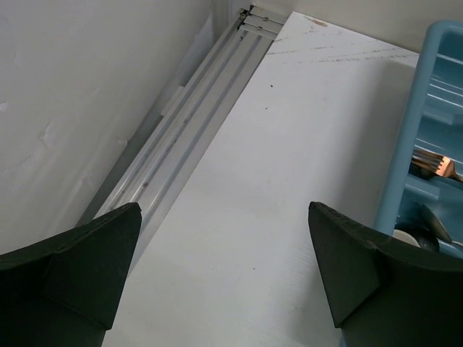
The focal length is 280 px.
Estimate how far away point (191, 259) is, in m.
0.355
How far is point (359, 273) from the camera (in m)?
0.091
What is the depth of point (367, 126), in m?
0.438
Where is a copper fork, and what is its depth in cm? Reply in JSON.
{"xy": [441, 165], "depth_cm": 38.7}
